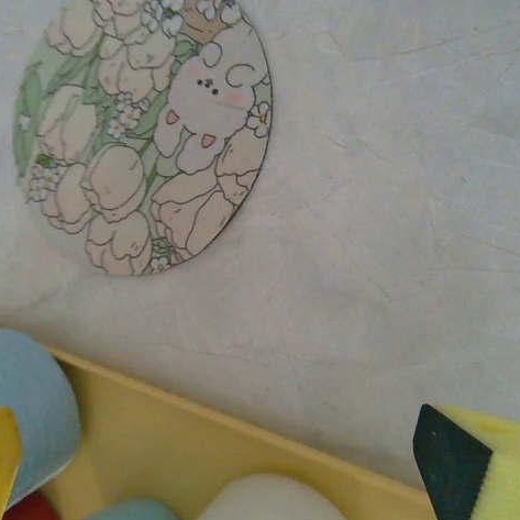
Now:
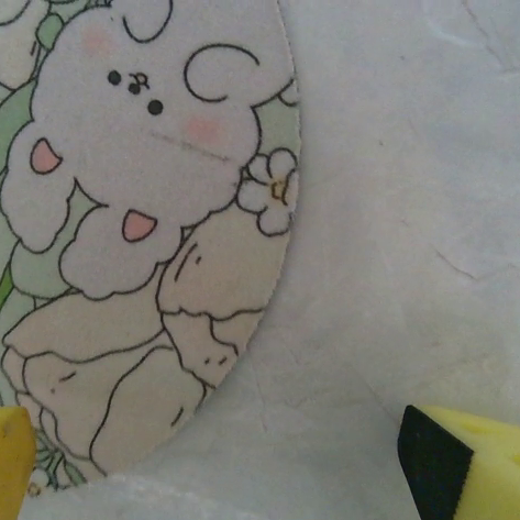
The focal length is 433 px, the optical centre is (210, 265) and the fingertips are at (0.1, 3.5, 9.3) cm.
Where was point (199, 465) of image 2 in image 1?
[233, 247]
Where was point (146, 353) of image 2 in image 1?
[210, 195]
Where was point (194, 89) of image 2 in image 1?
[229, 83]
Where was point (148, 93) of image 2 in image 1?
[212, 86]
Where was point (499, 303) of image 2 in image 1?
[355, 156]
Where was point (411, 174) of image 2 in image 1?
[316, 106]
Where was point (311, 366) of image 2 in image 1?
[279, 194]
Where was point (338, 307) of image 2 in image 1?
[289, 165]
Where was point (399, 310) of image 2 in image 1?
[314, 164]
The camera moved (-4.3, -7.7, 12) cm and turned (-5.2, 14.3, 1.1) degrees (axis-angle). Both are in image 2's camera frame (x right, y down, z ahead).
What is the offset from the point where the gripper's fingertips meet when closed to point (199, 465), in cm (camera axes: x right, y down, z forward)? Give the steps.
In image 1: (233, 247)
Lens distortion: small
Corrected for the turn = (233, 247) rotated by (5.2, -14.3, -1.1) degrees = (123, 207)
Disparity in y = 207 - 465 = -258 px
Pixels from centre = 207 - 265 = -58 px
Depth = (focal length * move down - pixels from centre * move ahead) / disparity = (433 * (-7.7) - (-58) * 12) / (-258) = (-3334.1 - (-696)) / (-258) = -2638.1 / (-258) = 10.2 cm
Right of the camera = (x - centre x) * depth / focal length = (199 - 210) * 10.2 / 433 = -0.3 cm
Down from the camera = (y - centre y) * depth / focal length = (465 - 265) * 10.2 / 433 = 4.7 cm
Offset = (right, down, depth) - fingertips = (-0.3, 4.7, 10.2) - (0.1, 3.5, 9.3) = (-0.4, 1.2, 0.9) cm
Is that point where the fingertips would close? maybe
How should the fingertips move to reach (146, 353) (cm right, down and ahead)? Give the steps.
In image 1: (210, 195)
Lens distortion: small
Corrected for the turn = (210, 195) rotated by (5.2, -14.3, -1.1) degrees = (97, 152)
Disparity in y = 152 - 353 = -201 px
Pixels from centre = 152 - 265 = -113 px
Depth = (focal length * move down - pixels from centre * move ahead) / disparity = (433 * (-7.7) - (-113) * 12) / (-201) = (-3334.1 - (-1356)) / (-201) = -1978.1 / (-201) = 9.8 cm
Right of the camera = (x - centre x) * depth / focal length = (146 - 210) * 9.8 / 433 = -1.4 cm
Down from the camera = (y - centre y) * depth / focal length = (353 - 265) * 9.8 / 433 = 2.0 cm
Offset = (right, down, depth) - fingertips = (-1.4, 2.0, 9.8) - (0.1, 3.5, 9.3) = (-1.5, -1.5, 0.5) cm
Is that point where the fingertips would close? maybe
